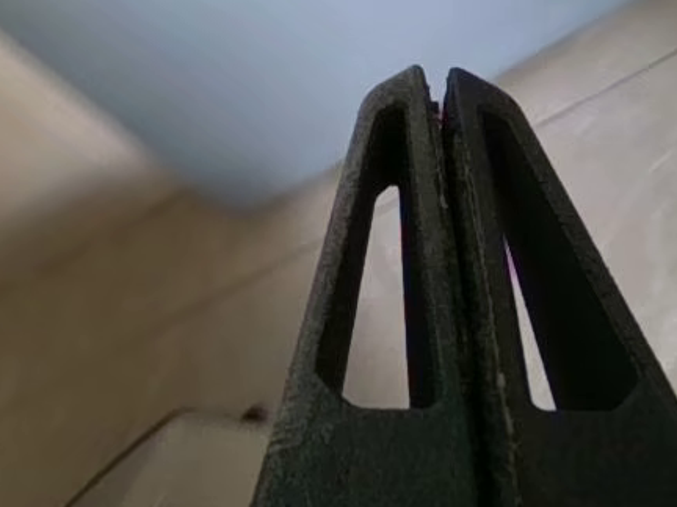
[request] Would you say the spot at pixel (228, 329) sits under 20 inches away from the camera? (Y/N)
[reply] N
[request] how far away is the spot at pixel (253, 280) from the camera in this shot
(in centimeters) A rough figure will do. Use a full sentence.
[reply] The z-distance from the camera to the spot at pixel (253, 280) is 128 centimeters.
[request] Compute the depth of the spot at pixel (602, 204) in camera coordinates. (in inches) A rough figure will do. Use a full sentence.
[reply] The spot at pixel (602, 204) appears at a camera distance of 47 inches.
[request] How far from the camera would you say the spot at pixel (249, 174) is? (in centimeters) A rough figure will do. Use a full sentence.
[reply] The z-distance from the camera to the spot at pixel (249, 174) is 117 centimeters.
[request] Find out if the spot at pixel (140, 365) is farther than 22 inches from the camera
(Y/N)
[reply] Y
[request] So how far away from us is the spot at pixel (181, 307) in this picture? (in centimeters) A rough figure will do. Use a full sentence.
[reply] The spot at pixel (181, 307) has a depth from the camera of 129 centimeters.
